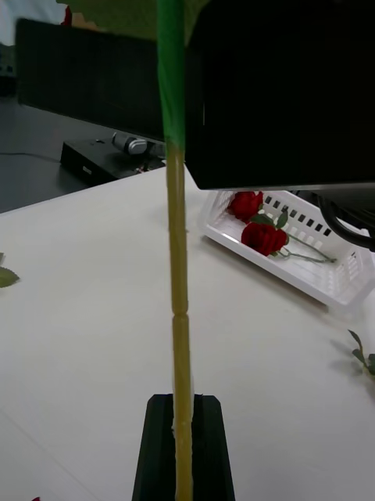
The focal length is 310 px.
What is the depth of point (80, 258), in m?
0.48
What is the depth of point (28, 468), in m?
0.25
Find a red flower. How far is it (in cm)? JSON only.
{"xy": [262, 239], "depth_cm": 63.7}
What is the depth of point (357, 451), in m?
0.38
